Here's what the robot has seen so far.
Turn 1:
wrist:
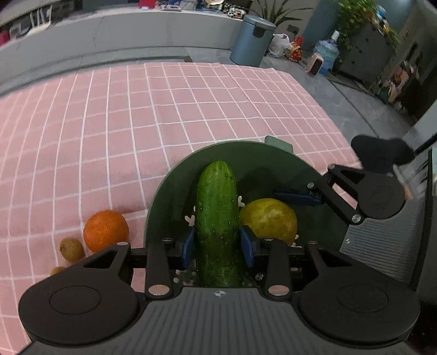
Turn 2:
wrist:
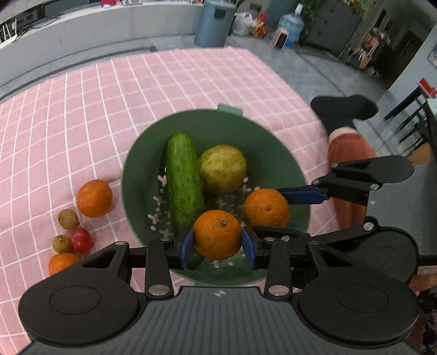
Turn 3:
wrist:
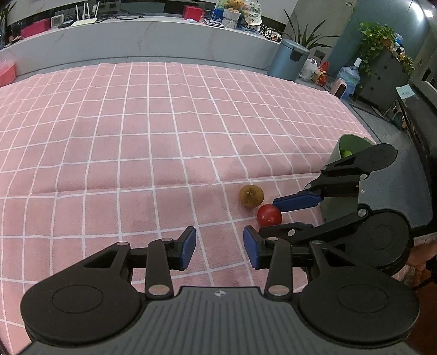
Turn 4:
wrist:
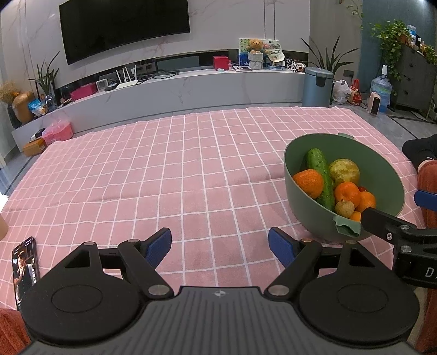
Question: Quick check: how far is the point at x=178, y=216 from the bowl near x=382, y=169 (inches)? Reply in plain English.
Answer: About 13.6 inches apart.

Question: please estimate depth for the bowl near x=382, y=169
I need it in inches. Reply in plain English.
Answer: Depth: 10.1 inches.

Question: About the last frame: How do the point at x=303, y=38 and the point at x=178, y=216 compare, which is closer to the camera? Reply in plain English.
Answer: The point at x=178, y=216 is in front.

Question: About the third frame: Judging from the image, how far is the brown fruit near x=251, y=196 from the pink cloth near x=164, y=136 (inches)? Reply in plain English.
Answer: It comes to 5.5 inches.

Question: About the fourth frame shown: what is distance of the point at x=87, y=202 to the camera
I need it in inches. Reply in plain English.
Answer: It's roughly 13.1 inches from the lens.

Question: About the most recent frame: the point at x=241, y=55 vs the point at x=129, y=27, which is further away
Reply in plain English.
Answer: The point at x=241, y=55 lies farther out.

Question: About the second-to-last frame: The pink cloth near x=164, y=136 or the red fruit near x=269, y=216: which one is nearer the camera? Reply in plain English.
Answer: The red fruit sits closer.

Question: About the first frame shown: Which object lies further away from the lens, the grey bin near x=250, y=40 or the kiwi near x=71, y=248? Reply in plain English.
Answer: That's the grey bin.

